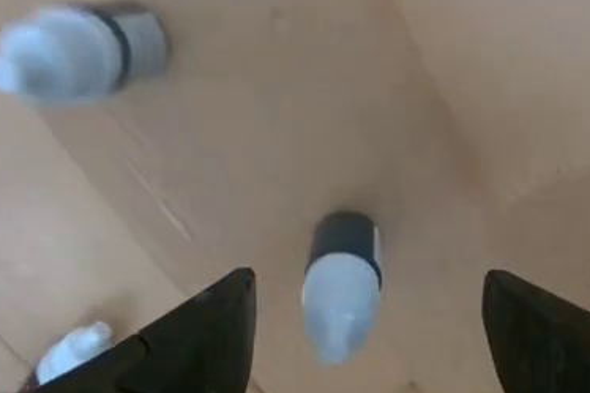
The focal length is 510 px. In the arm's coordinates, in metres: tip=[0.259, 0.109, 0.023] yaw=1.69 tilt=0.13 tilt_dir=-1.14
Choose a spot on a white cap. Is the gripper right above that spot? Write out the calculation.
White cap: pixel (341, 294)
Going straight down, the gripper lands at: (377, 297)
Gap right in the image: about -0.008 m
Gap up in the image: about 0.003 m
Image right, in the arm's axes = (cos(yaw), sin(yaw)) = (cos(1.69), sin(1.69)) = (-0.119, 0.993)
Image up, in the arm's axes = (-sin(yaw), cos(yaw)) = (-0.993, -0.119)
Move = gap right * image right + gap up * image up = -0.008 * (-0.119, 0.993) + 0.003 * (-0.993, -0.119) = (-0.002, -0.008) m
Target = tip + move = (0.259, 0.109) + (-0.002, -0.008) = (0.257, 0.101) m
Distance to move = sqrt((-0.002)^2 + (-0.008)^2) = 0.008 m
Lined up (within 0.02 m)? 0.008 < 0.02, so yes
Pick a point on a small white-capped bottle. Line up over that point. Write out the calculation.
Small white-capped bottle: pixel (85, 341)
Going straight down, the gripper lands at: (377, 297)
Gap right in the image: about -0.086 m
Gap up in the image: about -0.036 m
Image right, in the arm's axes = (cos(yaw), sin(yaw)) = (cos(1.69), sin(1.69)) = (-0.119, 0.993)
Image up, in the arm's axes = (-sin(yaw), cos(yaw)) = (-0.993, -0.119)
Move = gap right * image right + gap up * image up = -0.086 * (-0.119, 0.993) + (-0.036) * (-0.993, -0.119) = (0.046, -0.081) m
Target = tip + move = (0.259, 0.109) + (0.046, -0.081) = (0.305, 0.028) m
Distance to move = sqrt(0.046^2 + (-0.081)^2) = 0.093 m
Already lined up (within 0.02 m)? 0.093 >= 0.02, so no
